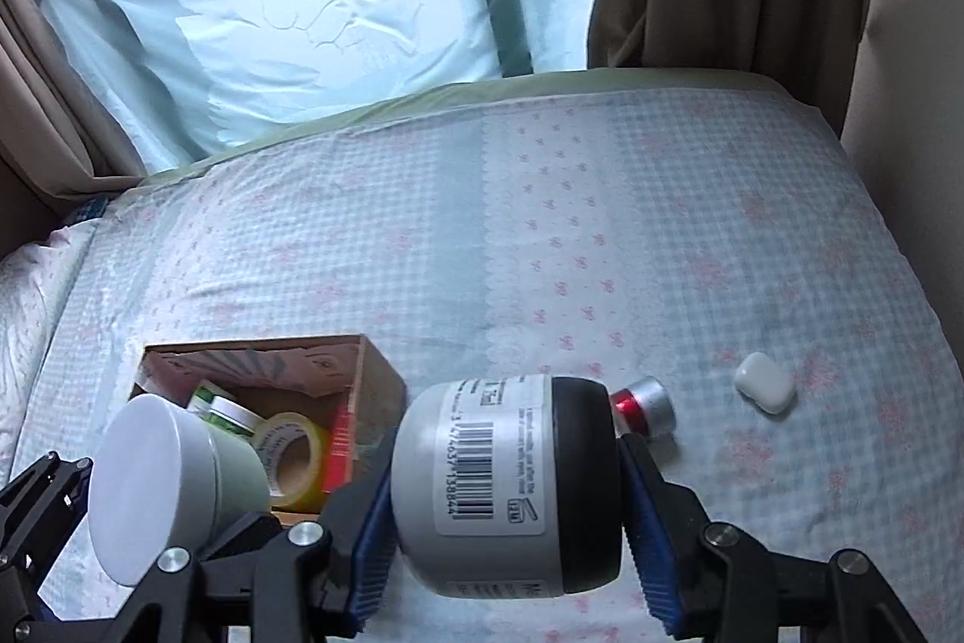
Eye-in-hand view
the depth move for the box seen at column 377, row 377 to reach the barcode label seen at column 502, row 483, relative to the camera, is closer
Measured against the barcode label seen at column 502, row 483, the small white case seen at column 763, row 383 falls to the right in the image.
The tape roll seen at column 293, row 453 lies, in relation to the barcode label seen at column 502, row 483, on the left side of it in the image.
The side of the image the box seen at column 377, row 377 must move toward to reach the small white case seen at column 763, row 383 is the right.
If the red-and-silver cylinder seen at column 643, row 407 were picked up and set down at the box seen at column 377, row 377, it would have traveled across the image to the left.
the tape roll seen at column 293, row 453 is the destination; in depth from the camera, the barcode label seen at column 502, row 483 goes farther
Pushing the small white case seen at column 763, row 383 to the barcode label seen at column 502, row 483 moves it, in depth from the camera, closer
